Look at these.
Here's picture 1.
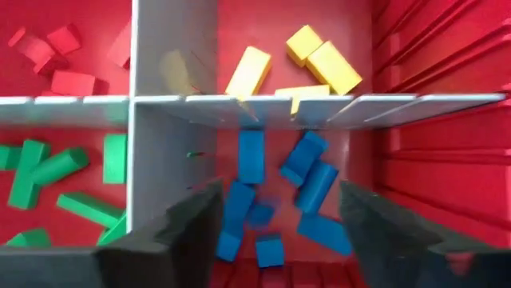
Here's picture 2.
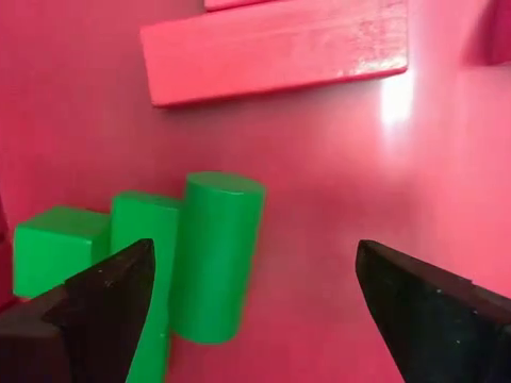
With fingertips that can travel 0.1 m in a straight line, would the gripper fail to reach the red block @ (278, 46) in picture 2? No.
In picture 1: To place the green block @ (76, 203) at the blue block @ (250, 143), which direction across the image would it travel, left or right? Right.
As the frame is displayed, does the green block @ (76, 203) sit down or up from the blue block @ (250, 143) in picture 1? Down.
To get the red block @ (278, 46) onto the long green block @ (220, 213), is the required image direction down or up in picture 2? Down.
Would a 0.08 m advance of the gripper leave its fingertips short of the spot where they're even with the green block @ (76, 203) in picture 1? Yes.
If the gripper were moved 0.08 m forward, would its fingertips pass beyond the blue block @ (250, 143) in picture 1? No.
